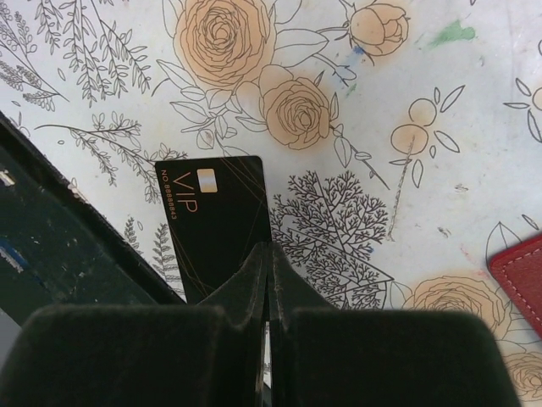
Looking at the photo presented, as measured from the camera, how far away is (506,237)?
122mm

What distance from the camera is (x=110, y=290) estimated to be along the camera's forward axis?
20.4 cm

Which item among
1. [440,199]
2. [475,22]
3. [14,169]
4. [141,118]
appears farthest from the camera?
[14,169]

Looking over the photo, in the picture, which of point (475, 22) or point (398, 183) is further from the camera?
point (398, 183)

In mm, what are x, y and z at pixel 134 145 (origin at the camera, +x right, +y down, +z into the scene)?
(-65, -29, 156)

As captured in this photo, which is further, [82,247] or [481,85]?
[82,247]

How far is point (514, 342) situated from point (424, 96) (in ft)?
0.355

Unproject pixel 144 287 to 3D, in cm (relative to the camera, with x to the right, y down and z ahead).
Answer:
(-7.5, 4.7, 19.4)

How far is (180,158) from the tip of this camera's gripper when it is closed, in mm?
58

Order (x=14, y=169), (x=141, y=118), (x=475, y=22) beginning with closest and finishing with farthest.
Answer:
(x=475, y=22), (x=141, y=118), (x=14, y=169)

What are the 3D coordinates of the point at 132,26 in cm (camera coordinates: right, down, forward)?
(-5.7, -7.4, 13.6)

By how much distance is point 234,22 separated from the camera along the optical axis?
123mm

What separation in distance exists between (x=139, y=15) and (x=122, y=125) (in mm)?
47

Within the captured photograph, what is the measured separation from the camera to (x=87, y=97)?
15.4 centimetres

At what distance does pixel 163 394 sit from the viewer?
2.9 centimetres

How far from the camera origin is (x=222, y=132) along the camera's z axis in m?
0.141

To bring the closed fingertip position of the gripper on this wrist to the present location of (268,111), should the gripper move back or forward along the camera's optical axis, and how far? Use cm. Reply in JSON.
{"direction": "back", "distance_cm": 1.8}

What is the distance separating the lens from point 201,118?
14.1 centimetres

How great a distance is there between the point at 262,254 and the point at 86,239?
0.127 m

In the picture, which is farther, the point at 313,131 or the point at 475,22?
the point at 313,131

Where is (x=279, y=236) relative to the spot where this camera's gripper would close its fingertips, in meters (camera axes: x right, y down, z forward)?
(0.005, -0.007, 0.001)

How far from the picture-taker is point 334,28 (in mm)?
114

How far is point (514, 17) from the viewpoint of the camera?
0.099 m

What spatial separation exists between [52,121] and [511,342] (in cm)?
23.4

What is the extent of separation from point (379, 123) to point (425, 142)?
0.017 m

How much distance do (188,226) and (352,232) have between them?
0.079 m

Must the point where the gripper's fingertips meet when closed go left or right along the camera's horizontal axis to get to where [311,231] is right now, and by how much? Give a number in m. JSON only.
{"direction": "right", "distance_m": 0.019}
